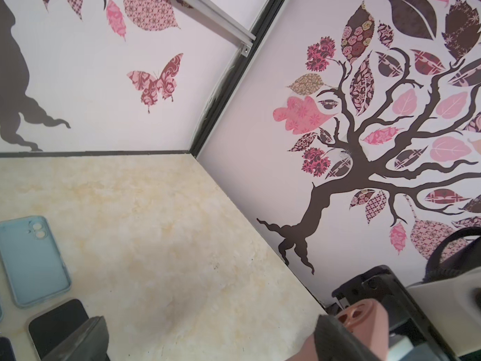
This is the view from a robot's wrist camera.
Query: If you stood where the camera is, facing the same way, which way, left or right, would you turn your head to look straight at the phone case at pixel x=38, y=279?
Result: left
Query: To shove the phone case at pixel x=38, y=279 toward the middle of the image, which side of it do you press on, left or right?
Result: left
